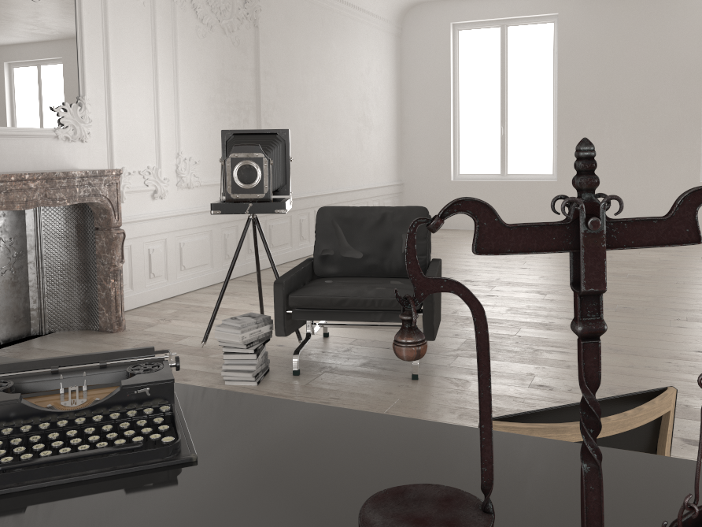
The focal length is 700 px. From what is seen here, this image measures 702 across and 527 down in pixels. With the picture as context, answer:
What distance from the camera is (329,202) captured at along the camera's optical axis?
948 cm

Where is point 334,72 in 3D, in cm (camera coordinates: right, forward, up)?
(-24, 943, 264)

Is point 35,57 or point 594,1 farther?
point 594,1

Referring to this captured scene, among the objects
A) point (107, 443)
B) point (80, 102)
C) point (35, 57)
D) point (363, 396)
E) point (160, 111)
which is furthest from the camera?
point (160, 111)

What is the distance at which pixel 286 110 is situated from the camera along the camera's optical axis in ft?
27.4

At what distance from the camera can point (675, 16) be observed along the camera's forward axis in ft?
32.2

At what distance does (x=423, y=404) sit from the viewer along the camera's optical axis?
3.79 metres

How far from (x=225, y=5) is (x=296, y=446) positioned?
22.1 ft

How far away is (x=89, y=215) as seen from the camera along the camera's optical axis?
5.34 metres

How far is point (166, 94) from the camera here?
20.9ft

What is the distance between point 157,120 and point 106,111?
61 cm

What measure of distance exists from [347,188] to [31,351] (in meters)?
5.74

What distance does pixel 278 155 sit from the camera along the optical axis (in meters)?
5.03

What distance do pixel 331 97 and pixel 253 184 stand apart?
5.03 m

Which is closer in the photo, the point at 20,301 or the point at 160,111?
the point at 20,301

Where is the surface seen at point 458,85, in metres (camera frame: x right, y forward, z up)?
(1.81, 11.48, 2.99)

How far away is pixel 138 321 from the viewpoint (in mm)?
5737

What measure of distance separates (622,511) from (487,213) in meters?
0.48

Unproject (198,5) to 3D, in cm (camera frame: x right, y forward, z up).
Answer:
(-150, 667, 252)

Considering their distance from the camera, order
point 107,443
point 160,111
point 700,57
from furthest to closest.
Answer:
point 700,57, point 160,111, point 107,443

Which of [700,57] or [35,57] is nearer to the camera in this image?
[35,57]

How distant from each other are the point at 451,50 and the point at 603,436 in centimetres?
1055

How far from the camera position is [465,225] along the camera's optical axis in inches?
459
